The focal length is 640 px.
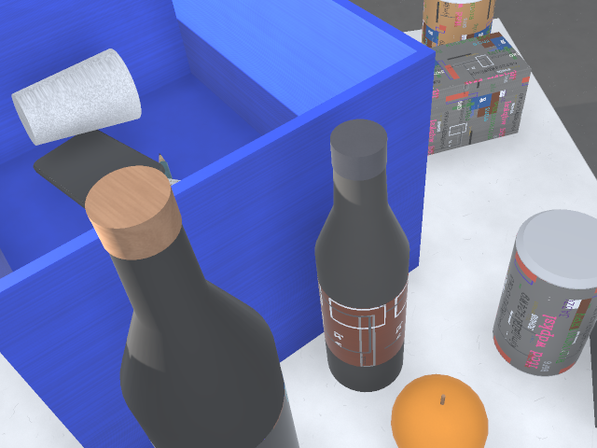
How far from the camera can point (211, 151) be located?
2.239 feet

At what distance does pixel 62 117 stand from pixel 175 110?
0.15m

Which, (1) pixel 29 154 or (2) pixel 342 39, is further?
(1) pixel 29 154

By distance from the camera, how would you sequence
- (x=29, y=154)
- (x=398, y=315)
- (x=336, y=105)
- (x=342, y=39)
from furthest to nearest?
(x=29, y=154)
(x=342, y=39)
(x=398, y=315)
(x=336, y=105)

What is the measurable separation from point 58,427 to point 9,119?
1.137 feet

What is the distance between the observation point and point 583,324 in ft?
1.40

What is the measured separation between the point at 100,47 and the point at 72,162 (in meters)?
0.14

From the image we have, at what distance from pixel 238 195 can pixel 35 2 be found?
0.39 metres

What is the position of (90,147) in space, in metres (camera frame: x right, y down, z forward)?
(-0.210, -0.077, 0.643)

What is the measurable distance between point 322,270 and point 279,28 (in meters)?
0.24

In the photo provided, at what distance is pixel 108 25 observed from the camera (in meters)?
0.68

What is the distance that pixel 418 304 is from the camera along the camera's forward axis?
53.5cm

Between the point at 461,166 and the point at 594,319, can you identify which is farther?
the point at 461,166

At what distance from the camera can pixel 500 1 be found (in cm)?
220.8

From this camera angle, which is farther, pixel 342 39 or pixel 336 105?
pixel 342 39

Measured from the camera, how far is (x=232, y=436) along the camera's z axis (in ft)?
0.96

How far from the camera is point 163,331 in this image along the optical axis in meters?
0.26

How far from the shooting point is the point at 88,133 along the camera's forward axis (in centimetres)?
66.8

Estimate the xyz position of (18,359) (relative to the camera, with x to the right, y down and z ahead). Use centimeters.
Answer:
(-14.8, 7.1, 33.6)

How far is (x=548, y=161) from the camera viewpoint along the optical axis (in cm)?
63.0

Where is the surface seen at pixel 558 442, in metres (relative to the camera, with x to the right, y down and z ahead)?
(0.183, 0.154, 0.449)

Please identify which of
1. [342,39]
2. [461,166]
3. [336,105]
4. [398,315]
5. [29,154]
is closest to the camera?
[336,105]

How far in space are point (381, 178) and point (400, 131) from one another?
0.09 m
